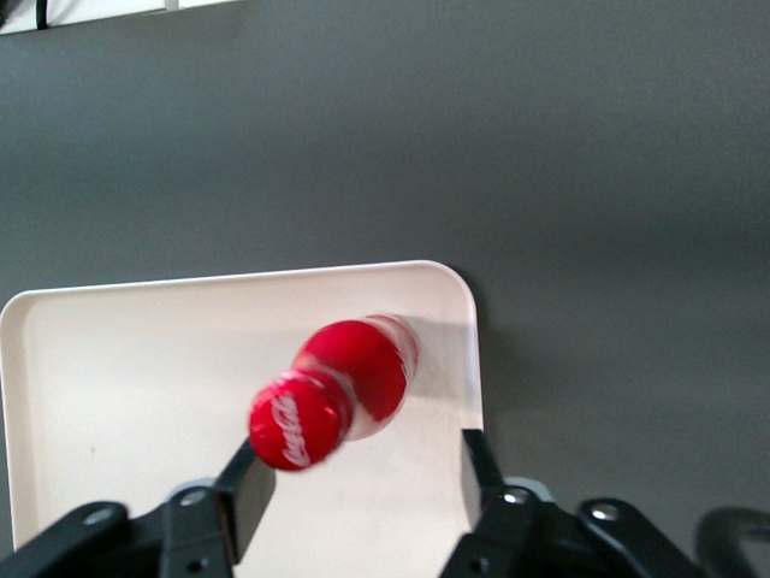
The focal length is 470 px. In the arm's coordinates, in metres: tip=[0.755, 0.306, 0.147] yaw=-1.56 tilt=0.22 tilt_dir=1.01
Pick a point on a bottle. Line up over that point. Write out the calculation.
Bottle: pixel (341, 391)
Spot straight below the gripper: (375, 429)
Error right in the image: about 0.002 m
Error up in the image: about 0.026 m
Image right, in the arm's axes = (cos(yaw), sin(yaw)) = (cos(-1.56), sin(-1.56)) = (0.011, -1.000)
Image up, in the arm's axes = (-sin(yaw), cos(yaw)) = (1.000, 0.011)
Move = error right * image right + error up * image up = 0.002 * (0.011, -1.000) + 0.026 * (1.000, 0.011) = (0.026, -0.002) m
New position = tip + move = (0.755, 0.306) + (0.026, -0.002) = (0.781, 0.304) m
Length of the move = sqrt(0.026^2 + (-0.002)^2) = 0.026 m
Lined up to begin with (within 0.02 m)? 0.026 >= 0.02, so no
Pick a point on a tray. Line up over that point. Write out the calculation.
Tray: pixel (132, 379)
Spot straight below the gripper: (375, 429)
Error right in the image: about -0.222 m
Error up in the image: about -0.014 m, after correcting for the viewing angle (in raw pixels, the point is above the landing spot)
Image right, in the arm's axes = (cos(yaw), sin(yaw)) = (cos(-1.56), sin(-1.56)) = (0.011, -1.000)
Image up, in the arm's axes = (-sin(yaw), cos(yaw)) = (1.000, 0.011)
Move = error right * image right + error up * image up = -0.222 * (0.011, -1.000) + (-0.014) * (1.000, 0.011) = (-0.016, 0.222) m
New position = tip + move = (0.755, 0.306) + (-0.016, 0.222) = (0.739, 0.528) m
Length of the move = sqrt((-0.016)^2 + 0.222^2) = 0.223 m
Lined up to begin with (within 0.02 m)? 0.223 >= 0.02, so no
